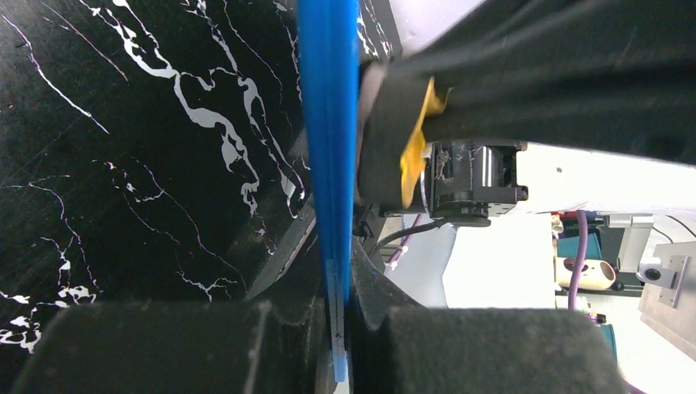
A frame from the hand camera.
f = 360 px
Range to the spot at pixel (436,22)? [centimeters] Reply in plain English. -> The estimated depth of the spot at pixel (436,22) from the camera is 54.4 centimeters.
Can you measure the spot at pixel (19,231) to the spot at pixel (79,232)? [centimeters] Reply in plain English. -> The distance from the spot at pixel (19,231) to the spot at pixel (79,232) is 2.1 centimeters.
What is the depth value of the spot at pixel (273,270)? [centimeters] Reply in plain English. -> The camera is separated from the spot at pixel (273,270) by 26.6 centimeters.
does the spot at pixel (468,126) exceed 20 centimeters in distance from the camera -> No
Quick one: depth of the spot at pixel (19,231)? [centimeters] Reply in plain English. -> From the lens, the spot at pixel (19,231) is about 13.7 centimeters away.
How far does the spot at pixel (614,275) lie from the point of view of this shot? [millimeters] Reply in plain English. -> In this image, the depth of the spot at pixel (614,275) is roughly 2319 millimeters.
